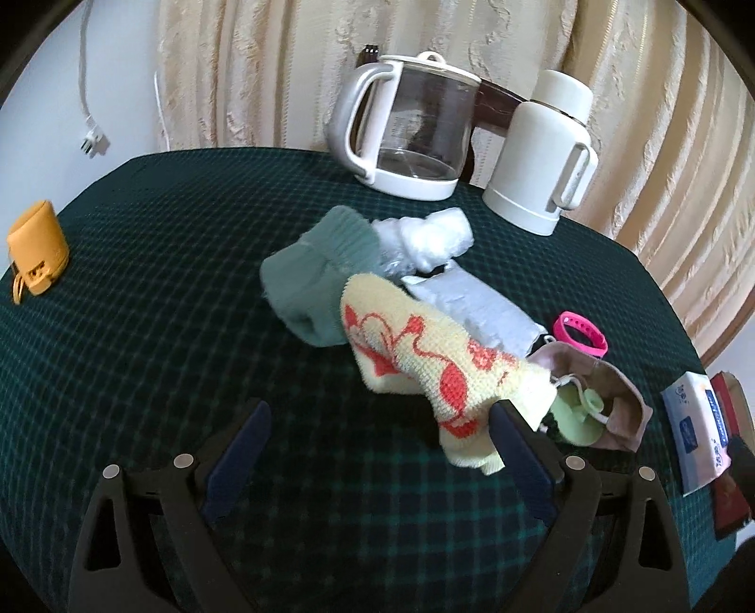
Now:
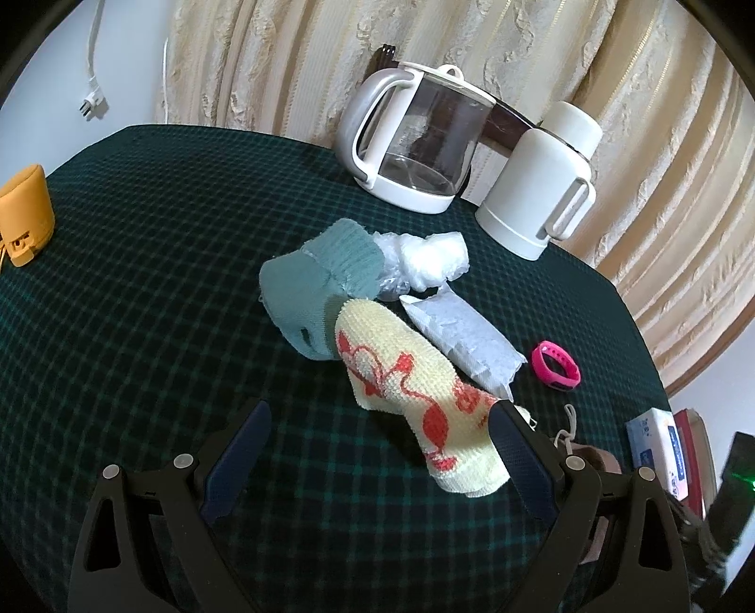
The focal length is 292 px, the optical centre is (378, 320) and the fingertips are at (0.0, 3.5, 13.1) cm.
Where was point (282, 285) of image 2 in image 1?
[283, 278]
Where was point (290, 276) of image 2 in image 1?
[289, 267]
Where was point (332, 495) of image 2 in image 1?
[341, 484]
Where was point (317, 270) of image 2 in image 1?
[314, 257]
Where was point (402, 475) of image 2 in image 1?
[418, 460]
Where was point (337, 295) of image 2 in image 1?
[336, 279]
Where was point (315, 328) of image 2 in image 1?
[318, 314]
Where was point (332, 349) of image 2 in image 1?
[337, 330]
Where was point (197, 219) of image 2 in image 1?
[203, 231]
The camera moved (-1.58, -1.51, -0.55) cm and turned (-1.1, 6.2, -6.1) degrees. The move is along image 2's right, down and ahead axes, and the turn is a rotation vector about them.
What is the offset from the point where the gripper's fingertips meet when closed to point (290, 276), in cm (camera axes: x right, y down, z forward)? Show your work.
In image 1: (289, 267)
Lens distortion: small
Without the rotation = (289, 267) rotated by (1.1, -6.2, 6.1) degrees = (260, 248)
Shift in x = 260 - 290 = -30 px
Pixels from centre = 260 - 378 = -118 px
Depth = (focal length × move right - pixels from centre × move ahead) / shift = (292 × (-1.58) - (-118) × (-0.55)) / (-30) = (-461.36 - 64.9) / (-30) = -526.26 / (-30) = 17.5 cm
Right of the camera ≈ -5.5 cm
Down from the camera ≈ -2.8 cm
Offset = (right, down, depth) - fingertips = (-5.5, -2.8, 17.5) - (0.0, 3.5, 13.1) = (-5.5, -6.3, 4.4) cm
Between the fingers? no
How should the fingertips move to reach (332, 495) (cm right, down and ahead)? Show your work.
In image 1: (341, 484)
Lens distortion: significant, but it mostly cancels in the depth
Without the rotation = (341, 484) rotated by (1.1, -6.2, 6.1) degrees = (292, 474)
Shift in x = 292 - 332 = -40 px
Pixels from centre = 292 - 378 = -86 px
Depth = (focal length × move right - pixels from centre × move ahead) / shift = (292 × (-1.58) - (-86) × (-0.55)) / (-40) = (-461.36 - 47.3) / (-40) = -508.66 / (-40) = 12.7 cm
Right of the camera ≈ -2.3 cm
Down from the camera ≈ 8.8 cm
Offset = (right, down, depth) - fingertips = (-2.3, 8.8, 12.7) - (0.0, 3.5, 13.1) = (-2.3, 5.3, -0.4) cm
Between the fingers? no
